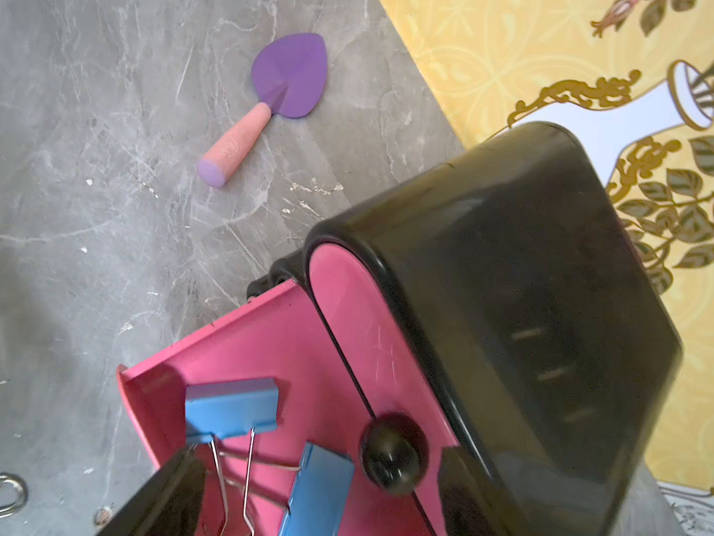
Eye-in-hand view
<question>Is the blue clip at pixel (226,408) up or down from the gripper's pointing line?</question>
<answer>The gripper should go down.</answer>
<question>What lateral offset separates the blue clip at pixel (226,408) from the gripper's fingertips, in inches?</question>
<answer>Should be 2.0 inches to the left.</answer>
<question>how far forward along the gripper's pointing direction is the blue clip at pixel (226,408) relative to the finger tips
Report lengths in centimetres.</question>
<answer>Still 7.3 centimetres.</answer>
